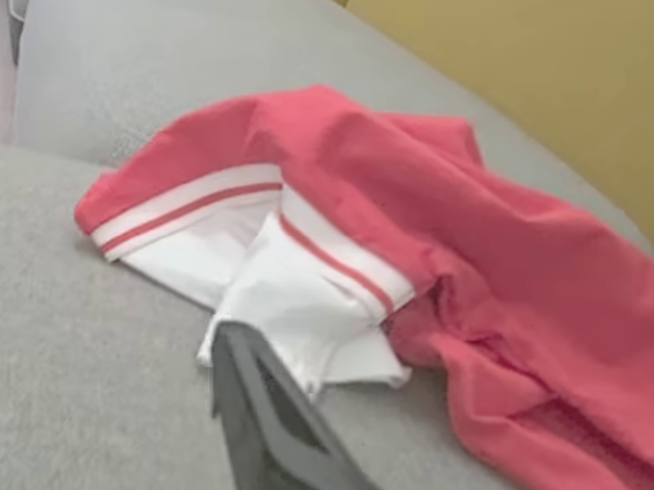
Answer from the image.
Q: How long would a straight line from the spot at (169, 284) to the spot at (348, 23) be?
[a] 27.4 inches
[b] 18.9 inches
[c] 39.8 inches
[d] 13.0 inches
A: c
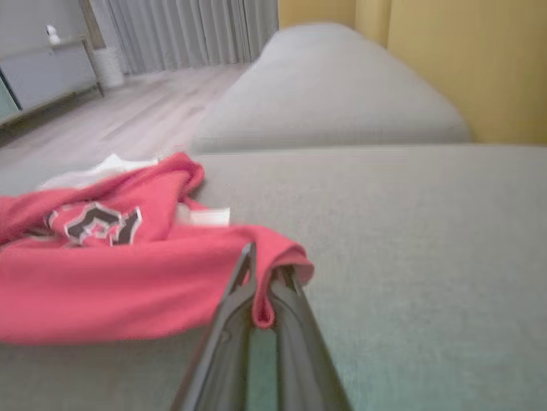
Q: How long would a straight line from the spot at (261, 362) to the spot at (461, 284) be?
[a] 5.2 inches
[b] 8.8 inches
A: a
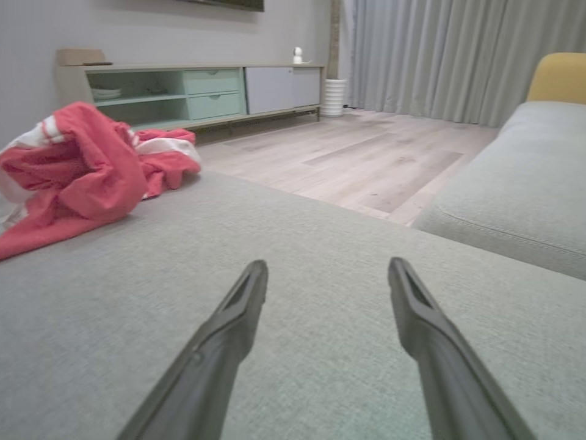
Q: How long would a straight line from the spot at (319, 76) to the spot at (546, 225) be?
[a] 213.0 inches
[b] 110.1 inches
A: b
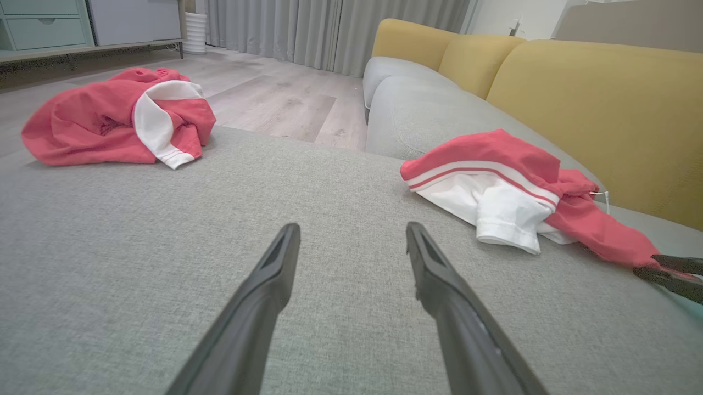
Q: How long would a straight line from the spot at (379, 135) to the spot at (233, 69) be?
[a] 185.3 inches
[b] 18.9 inches
[c] 40.5 inches
[d] 86.7 inches
A: d
